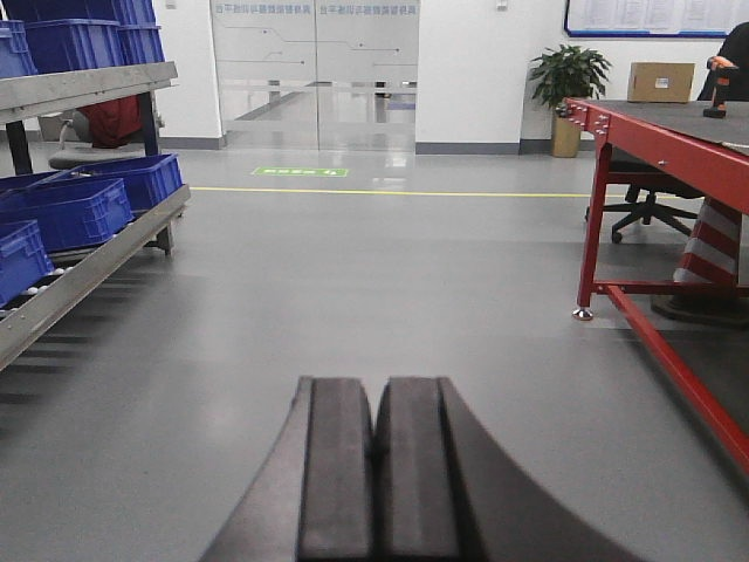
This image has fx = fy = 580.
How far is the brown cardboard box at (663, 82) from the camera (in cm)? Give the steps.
Physical size ≈ 24.6 cm
Edges: (630, 81), (691, 83)
Size in the image = √((691 − 630)² + (83 − 81)²) = 61 px
Depth = focal length × physical size ÷ size in the image = 580 × 24.6 ÷ 61 = 233.9 cm
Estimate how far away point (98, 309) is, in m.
2.302
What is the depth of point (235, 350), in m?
2.013
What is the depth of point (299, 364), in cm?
192.8
